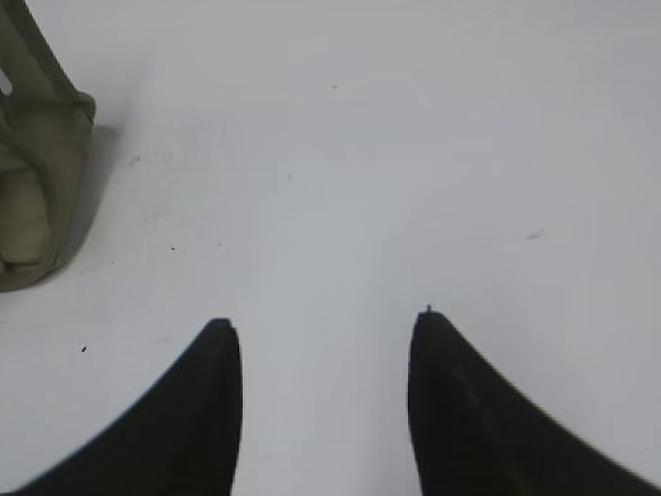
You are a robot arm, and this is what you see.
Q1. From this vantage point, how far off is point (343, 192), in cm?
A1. Maybe 40.6 centimetres.

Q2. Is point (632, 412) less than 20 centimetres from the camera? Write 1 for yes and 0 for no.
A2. 0

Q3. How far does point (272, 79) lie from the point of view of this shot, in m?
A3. It's 0.469 metres away.

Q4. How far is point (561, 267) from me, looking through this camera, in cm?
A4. The camera is 36.4 centimetres from point (561, 267).

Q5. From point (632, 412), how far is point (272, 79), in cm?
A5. About 32.4 centimetres apart.

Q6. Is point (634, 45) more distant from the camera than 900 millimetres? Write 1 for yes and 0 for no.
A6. 0

